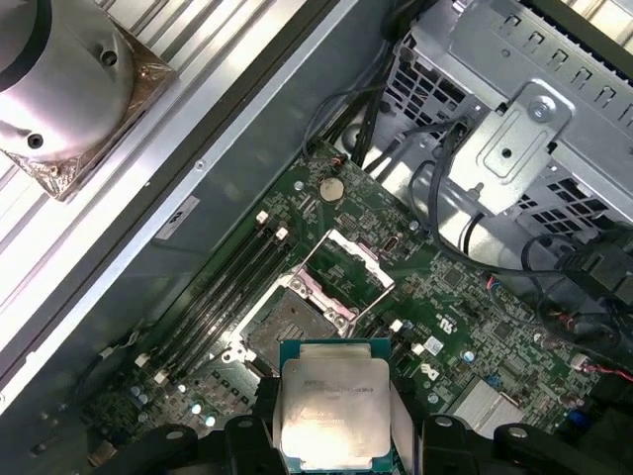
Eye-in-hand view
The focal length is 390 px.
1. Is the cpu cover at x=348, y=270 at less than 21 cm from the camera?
Nope
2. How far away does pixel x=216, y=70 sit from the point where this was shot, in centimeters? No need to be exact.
About 36 cm
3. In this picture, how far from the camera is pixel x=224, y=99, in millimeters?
About 181 mm
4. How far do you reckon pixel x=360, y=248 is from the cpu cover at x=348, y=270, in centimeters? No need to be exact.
About 2 cm
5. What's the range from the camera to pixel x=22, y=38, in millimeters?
About 253 mm
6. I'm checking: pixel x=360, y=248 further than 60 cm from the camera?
Nope
